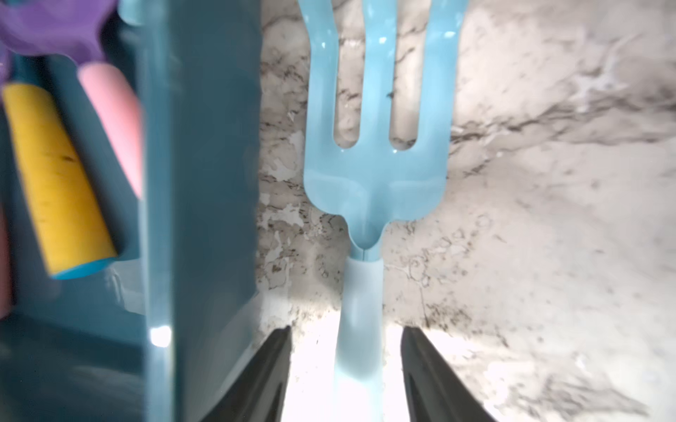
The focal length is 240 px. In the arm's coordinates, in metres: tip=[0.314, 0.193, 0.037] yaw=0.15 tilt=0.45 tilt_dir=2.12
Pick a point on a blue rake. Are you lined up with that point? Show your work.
Blue rake: pixel (376, 182)
Going straight down, the gripper lands at: (345, 330)
Offset right in the picture: about 0.012 m
Offset up in the picture: about 0.061 m
Picture right, in the arm's axes = (cos(yaw), sin(yaw)) = (cos(0.15), sin(0.15)) = (0.989, 0.149)
Picture up, in the arm's axes = (-sin(yaw), cos(yaw)) = (-0.149, 0.989)
Move = offset right * picture right + offset up * picture up = 0.012 * (0.989, 0.149) + 0.061 * (-0.149, 0.989) = (0.003, 0.062) m
Target = tip + move = (0.314, 0.193) + (0.003, 0.062) = (0.317, 0.255) m
Distance to move = sqrt(0.003^2 + 0.062^2) = 0.062 m
Lined up (within 0.02 m)? 0.062 >= 0.02, so no
